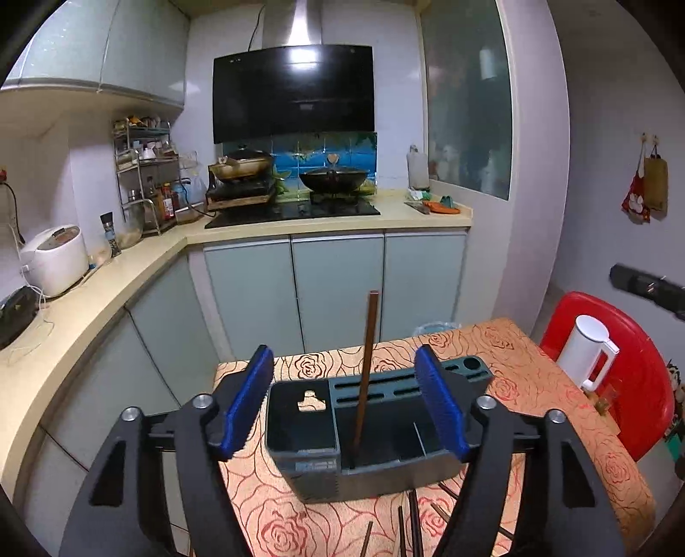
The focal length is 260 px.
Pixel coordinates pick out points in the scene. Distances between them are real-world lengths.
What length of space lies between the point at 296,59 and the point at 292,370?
4.633ft

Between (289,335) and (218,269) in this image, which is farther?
(289,335)

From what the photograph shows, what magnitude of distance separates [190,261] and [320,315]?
0.615m

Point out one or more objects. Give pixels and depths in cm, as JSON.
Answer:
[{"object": "hob", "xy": [294, 210], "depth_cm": 114.7}]

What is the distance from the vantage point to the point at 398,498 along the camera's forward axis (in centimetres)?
24.1

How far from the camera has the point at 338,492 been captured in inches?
8.48

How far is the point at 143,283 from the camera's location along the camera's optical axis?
2.030 ft

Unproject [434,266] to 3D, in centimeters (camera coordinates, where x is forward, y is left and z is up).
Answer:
(111.1, -40.8, 7.9)

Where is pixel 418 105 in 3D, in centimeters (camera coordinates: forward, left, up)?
(125.4, -45.5, 105.6)

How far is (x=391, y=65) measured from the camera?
3.689 ft

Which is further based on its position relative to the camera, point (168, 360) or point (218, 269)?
point (218, 269)

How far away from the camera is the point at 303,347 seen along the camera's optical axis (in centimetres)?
123.6

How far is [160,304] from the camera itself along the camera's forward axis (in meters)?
0.735

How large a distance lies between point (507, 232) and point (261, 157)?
1.057 meters

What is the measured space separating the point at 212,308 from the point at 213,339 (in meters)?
0.187

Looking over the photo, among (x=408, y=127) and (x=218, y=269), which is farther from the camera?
(x=408, y=127)

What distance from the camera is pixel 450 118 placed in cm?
103.8

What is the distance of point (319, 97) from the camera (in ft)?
3.592
